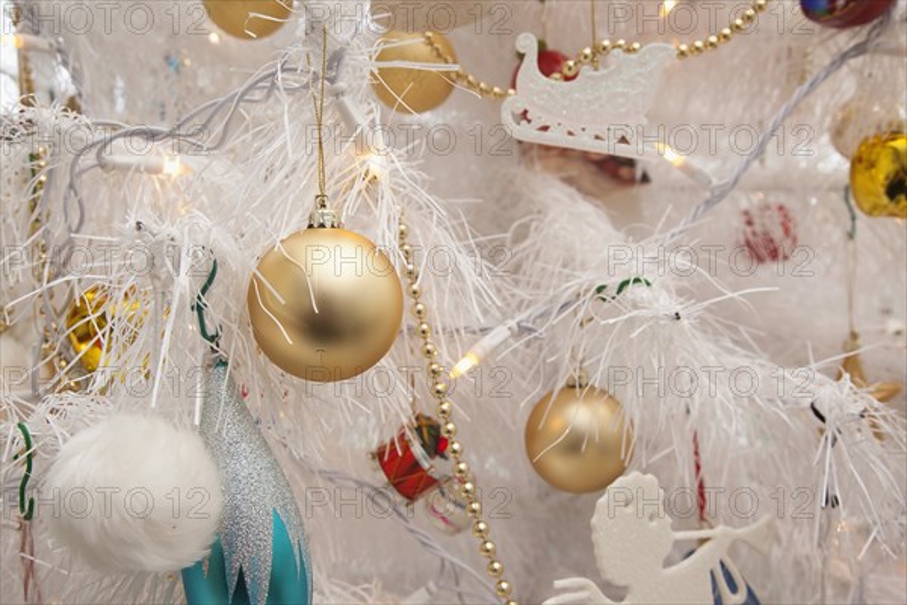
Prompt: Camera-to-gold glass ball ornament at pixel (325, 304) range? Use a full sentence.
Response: From the viewpoint of this photo, the gold glass ball ornament at pixel (325, 304) is 52.0 centimetres away.

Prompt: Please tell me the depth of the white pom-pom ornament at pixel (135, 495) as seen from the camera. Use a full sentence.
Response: The range from the camera to the white pom-pom ornament at pixel (135, 495) is 49.8 centimetres.

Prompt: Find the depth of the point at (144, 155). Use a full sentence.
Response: The point at (144, 155) lies at roughly 59.8 centimetres from the camera.

